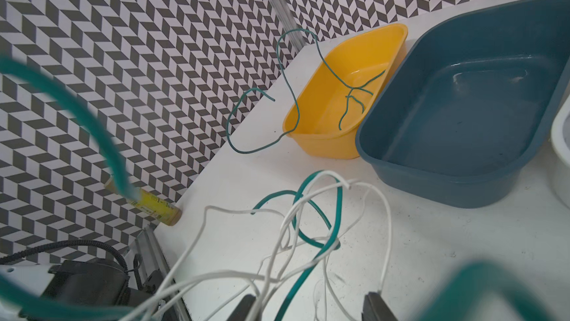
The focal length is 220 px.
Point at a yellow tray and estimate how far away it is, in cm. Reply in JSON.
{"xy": [322, 149], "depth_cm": 37.9}
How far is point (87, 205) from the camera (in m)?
0.538
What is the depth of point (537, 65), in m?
0.264
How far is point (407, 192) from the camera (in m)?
0.281
